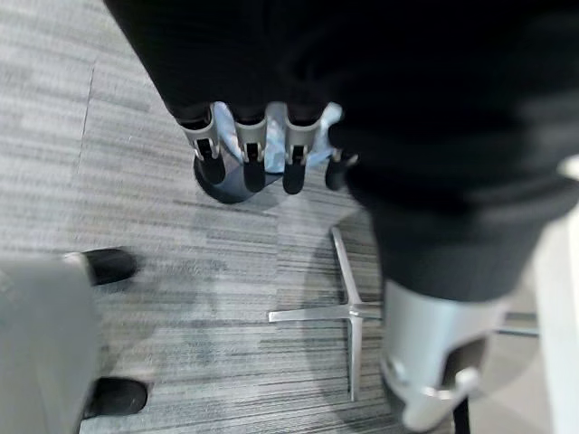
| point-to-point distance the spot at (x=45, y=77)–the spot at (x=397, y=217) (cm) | 75 |
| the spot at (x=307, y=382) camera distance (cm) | 68 |
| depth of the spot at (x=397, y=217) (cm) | 6 |
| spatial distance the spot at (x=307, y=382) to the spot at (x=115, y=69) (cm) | 81 |
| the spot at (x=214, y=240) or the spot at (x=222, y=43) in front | spot at (x=222, y=43) |
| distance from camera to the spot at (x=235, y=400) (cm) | 61 |
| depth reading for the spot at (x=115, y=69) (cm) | 59 |
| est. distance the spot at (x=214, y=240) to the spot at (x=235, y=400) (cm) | 35 |
